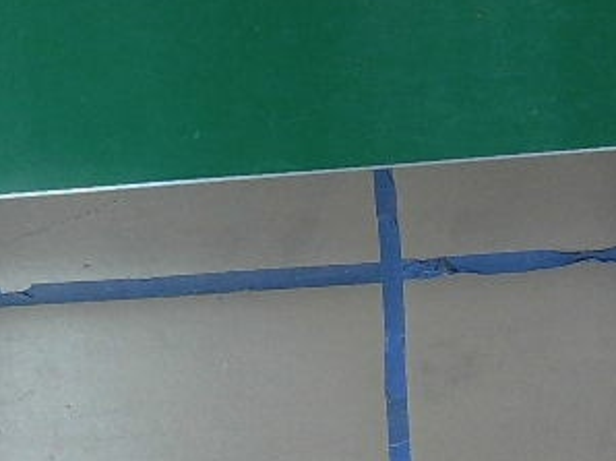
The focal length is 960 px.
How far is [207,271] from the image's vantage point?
0.462 m

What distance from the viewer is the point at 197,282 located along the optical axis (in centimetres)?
46.2

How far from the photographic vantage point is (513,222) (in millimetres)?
463

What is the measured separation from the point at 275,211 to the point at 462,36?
12.5 cm

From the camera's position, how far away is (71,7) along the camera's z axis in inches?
15.25

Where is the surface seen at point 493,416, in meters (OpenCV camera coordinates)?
(0.090, 0.090, 0.465)

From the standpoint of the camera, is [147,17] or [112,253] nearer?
[147,17]

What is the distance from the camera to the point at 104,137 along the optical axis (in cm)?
38.8

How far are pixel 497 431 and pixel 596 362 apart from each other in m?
0.057

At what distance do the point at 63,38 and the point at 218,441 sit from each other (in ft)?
0.667

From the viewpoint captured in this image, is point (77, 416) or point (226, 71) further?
point (77, 416)

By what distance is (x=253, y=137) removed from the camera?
38.8 cm

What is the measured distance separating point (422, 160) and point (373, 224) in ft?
0.259

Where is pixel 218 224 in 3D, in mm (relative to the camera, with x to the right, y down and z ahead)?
(-43, -3, 462)

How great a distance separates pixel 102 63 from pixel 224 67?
1.92 inches

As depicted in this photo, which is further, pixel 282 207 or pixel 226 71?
pixel 282 207

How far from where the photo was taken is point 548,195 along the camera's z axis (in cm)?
46.2

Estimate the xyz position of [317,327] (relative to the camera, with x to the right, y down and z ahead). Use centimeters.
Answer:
(0.4, 4.7, 46.3)

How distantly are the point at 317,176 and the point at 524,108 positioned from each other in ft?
0.363

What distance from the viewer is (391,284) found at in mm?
463

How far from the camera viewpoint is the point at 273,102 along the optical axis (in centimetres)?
38.8
